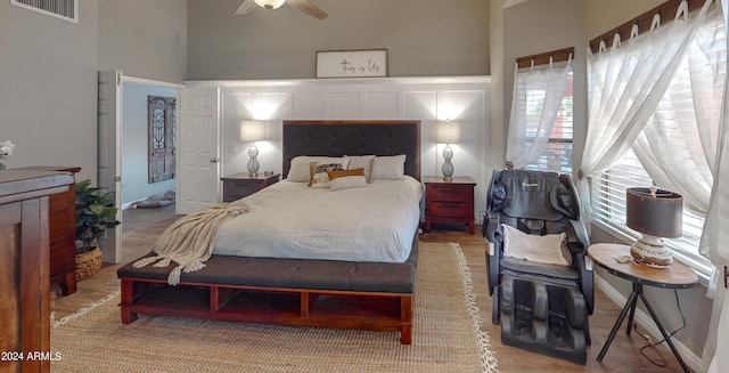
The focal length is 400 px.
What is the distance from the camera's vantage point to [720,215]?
1.76 meters

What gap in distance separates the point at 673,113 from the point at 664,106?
0.11 metres

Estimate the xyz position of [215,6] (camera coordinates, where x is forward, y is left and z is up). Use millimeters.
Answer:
(6109, 2291, 2774)

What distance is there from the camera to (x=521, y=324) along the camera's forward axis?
8.68 ft

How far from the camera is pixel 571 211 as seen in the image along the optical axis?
120 inches

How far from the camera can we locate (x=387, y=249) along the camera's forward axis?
285 cm

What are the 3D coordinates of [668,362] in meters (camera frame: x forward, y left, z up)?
(2.36, -1.81, -1.05)

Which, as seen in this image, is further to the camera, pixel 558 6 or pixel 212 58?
pixel 212 58

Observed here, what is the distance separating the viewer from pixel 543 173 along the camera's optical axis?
3199mm

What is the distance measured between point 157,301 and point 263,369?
1043 mm

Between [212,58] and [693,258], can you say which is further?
[212,58]

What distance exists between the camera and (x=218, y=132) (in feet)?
20.1

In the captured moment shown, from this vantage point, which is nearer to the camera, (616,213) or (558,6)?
(616,213)

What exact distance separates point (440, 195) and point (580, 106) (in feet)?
6.56

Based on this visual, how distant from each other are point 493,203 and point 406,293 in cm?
119

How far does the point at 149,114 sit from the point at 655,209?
26.9ft

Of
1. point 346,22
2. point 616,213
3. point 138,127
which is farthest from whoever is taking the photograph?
point 138,127

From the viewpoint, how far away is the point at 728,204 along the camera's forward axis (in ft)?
5.65

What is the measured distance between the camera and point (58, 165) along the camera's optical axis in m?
3.81

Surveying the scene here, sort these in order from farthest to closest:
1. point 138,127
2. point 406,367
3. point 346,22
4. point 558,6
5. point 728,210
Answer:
point 138,127 > point 346,22 > point 558,6 > point 406,367 > point 728,210

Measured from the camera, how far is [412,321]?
8.94ft

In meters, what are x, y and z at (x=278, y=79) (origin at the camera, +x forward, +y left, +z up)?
(5.98, 1.30, 1.61)

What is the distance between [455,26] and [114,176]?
15.3 ft
